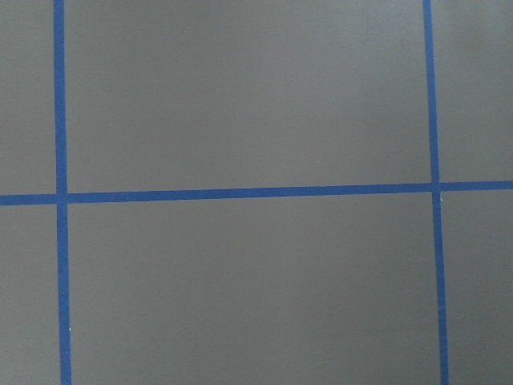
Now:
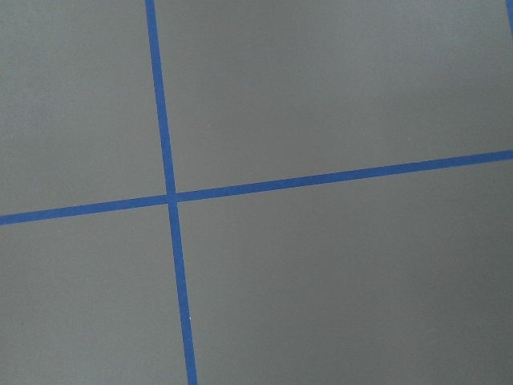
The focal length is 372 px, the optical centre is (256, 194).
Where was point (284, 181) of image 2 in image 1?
[186, 192]
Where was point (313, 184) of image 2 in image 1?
[217, 197]
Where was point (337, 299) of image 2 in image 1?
[229, 318]
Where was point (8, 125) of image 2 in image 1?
out of view
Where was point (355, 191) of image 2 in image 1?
[259, 209]
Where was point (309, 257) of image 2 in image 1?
[204, 273]
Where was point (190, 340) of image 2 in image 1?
[68, 352]
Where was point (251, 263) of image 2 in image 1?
[142, 275]
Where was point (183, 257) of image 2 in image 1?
[68, 263]
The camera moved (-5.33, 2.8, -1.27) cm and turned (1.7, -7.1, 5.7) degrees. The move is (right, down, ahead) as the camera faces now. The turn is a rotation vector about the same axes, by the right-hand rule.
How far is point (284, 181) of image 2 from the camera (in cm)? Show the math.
Match in image 1: (186, 192)
Lens distortion: small
With the camera's turn undone = (186, 192) rotated by (-1.7, 7.1, -5.7) degrees = (233, 208)
Shift in x = 233 - 284 = -51 px
Pixels from centre = 233 - 256 = -23 px
Depth = (focal length * move right - pixels from centre * move ahead) / shift = (372 * (-5.33) - (-23) * (-1.27)) / (-51) = (-1982.76 - 29.21) / (-51) = -2011.97 / (-51) = 39.5 cm
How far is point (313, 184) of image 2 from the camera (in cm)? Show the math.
Match in image 1: (217, 197)
Lens distortion: small
With the camera's turn undone = (217, 197) rotated by (-1.7, 7.1, -5.7) degrees = (264, 210)
Shift in x = 264 - 313 = -49 px
Pixels from centre = 264 - 256 = 8 px
Depth = (focal length * move right - pixels from centre * move ahead) / shift = (372 * (-5.33) - 8 * (-1.27)) / (-49) = (-1982.76 - (-10.16)) / (-49) = -1972.6 / (-49) = 40.3 cm
